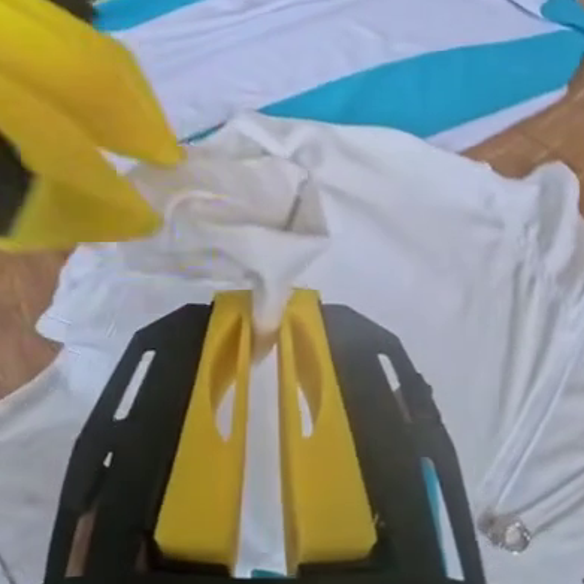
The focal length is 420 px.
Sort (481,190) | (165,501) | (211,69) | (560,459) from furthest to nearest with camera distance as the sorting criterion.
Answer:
(211,69), (481,190), (560,459), (165,501)

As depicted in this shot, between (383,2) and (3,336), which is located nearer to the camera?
(383,2)

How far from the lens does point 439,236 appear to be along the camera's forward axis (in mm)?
288

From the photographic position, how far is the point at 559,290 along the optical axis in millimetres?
257

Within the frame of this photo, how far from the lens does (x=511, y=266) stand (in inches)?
10.70

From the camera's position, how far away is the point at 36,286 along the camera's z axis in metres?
1.070

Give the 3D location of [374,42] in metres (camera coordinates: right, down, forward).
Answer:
(0.101, -0.297, 0.445)

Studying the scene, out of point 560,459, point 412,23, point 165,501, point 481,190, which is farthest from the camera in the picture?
point 412,23

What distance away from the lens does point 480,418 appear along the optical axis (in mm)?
224

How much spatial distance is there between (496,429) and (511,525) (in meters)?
0.056

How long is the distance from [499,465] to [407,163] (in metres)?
0.223

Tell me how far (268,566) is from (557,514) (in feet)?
0.541

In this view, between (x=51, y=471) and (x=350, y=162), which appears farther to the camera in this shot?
(x=350, y=162)

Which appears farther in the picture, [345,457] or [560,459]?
[560,459]

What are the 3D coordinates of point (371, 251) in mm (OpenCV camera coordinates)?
(54, -27, 281)

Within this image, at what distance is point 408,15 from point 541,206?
0.366 m

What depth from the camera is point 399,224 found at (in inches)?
11.60

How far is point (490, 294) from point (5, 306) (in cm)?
124.0

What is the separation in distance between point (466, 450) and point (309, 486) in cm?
18.4

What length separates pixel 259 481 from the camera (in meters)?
0.212

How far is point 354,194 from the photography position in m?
0.310

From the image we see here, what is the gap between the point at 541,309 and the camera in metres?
0.253

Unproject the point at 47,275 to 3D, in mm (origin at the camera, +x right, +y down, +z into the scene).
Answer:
(-710, -50, 1087)
